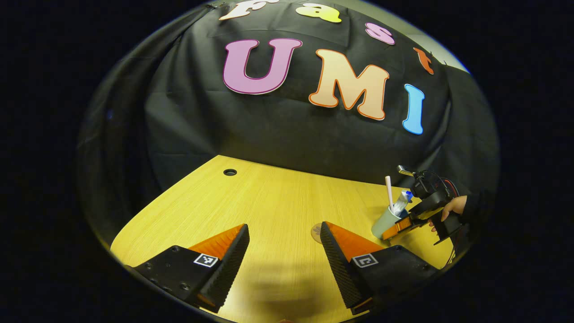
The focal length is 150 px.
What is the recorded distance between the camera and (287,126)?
539 millimetres

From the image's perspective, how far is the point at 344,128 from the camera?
1.743 ft

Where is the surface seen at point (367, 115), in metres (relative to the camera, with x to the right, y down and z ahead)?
(0.341, -0.229, 0.499)

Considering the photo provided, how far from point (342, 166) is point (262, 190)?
0.381 meters

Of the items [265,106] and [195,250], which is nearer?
[195,250]

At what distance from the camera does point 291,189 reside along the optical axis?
1.608ft

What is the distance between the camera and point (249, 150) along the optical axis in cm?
60.0

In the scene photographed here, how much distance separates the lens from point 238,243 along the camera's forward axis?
0.102m

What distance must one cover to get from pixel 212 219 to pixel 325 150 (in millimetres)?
499

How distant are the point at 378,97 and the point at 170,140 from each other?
3.119 ft

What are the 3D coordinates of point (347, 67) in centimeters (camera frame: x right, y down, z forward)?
(24.2, -43.2, 40.4)

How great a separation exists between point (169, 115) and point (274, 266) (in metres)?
0.726

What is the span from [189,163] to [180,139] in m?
0.140

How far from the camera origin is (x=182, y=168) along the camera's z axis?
23.01 inches

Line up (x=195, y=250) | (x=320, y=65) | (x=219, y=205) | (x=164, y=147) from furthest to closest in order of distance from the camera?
1. (x=164, y=147)
2. (x=320, y=65)
3. (x=219, y=205)
4. (x=195, y=250)

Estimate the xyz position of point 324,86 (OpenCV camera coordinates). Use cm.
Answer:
(14.1, -32.7, 44.7)

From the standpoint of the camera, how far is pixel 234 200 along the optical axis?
0.372 meters

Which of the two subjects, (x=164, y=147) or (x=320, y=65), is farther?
(x=164, y=147)

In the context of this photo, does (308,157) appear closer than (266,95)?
No

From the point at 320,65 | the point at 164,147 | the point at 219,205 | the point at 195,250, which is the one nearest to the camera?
the point at 195,250

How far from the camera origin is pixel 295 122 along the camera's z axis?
0.530 metres

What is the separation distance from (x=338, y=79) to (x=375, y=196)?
57.3 centimetres

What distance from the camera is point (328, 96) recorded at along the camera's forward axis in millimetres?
466
